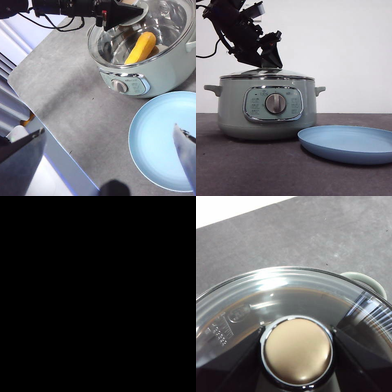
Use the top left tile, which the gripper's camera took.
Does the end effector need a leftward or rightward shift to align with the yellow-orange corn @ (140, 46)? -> right
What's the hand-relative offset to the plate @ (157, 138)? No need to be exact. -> right by 10 centimeters; down by 15 centimeters; forward by 22 centimeters
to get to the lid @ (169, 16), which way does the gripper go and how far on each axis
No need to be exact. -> right by 15 centimeters; up by 9 centimeters; forward by 38 centimeters
